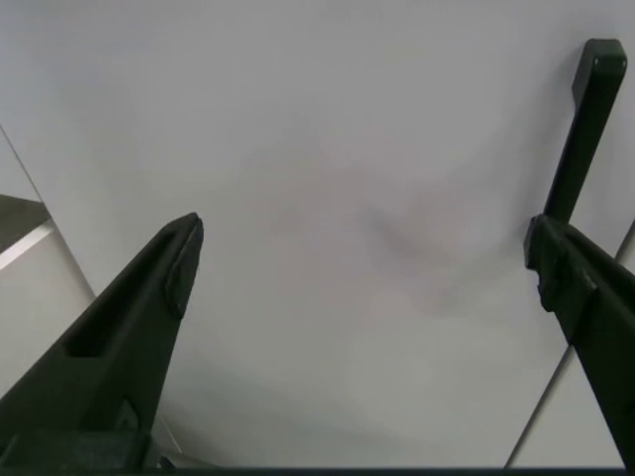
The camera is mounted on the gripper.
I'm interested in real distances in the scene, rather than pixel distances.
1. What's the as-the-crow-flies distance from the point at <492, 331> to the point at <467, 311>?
2.1 cm
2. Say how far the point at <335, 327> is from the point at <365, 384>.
6.6 cm
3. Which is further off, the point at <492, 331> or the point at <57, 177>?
the point at <57, 177>
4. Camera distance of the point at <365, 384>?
34.7 cm
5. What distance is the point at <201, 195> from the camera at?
28.1 cm
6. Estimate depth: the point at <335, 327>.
31.7 cm
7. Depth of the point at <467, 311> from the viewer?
26.0 cm
